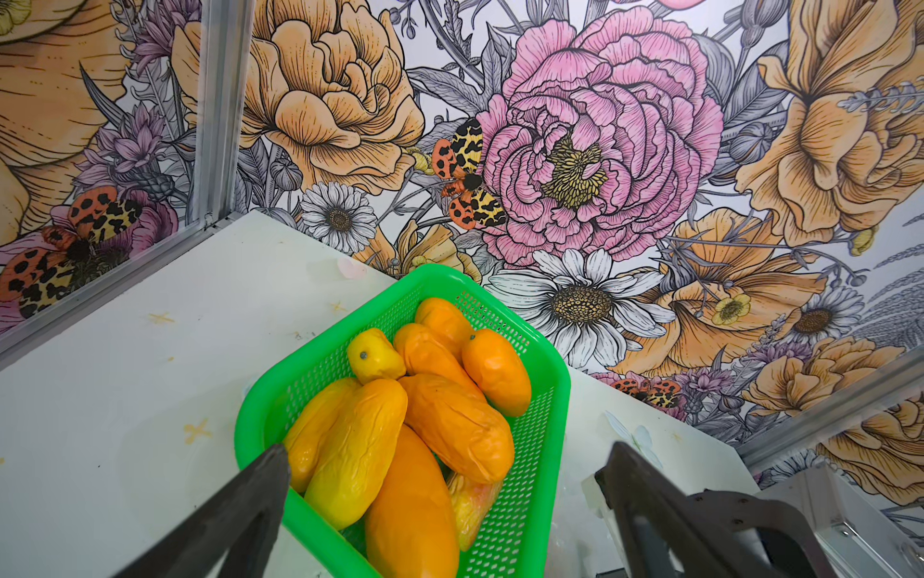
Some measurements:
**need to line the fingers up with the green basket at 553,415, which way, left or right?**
right

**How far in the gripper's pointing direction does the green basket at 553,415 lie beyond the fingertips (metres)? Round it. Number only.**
0.22

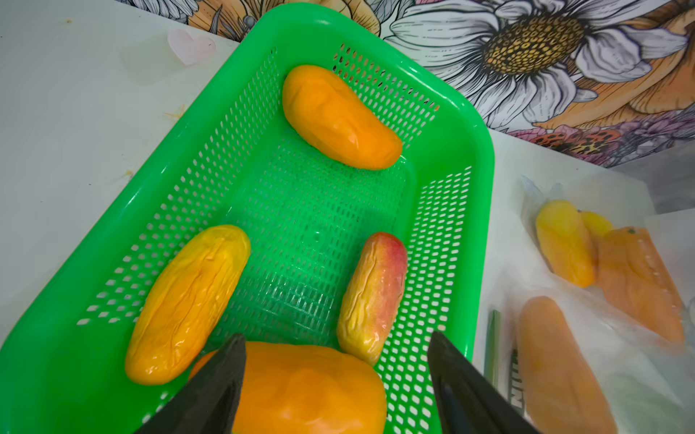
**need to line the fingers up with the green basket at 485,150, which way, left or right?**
right

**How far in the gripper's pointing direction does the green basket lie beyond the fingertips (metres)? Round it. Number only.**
0.20

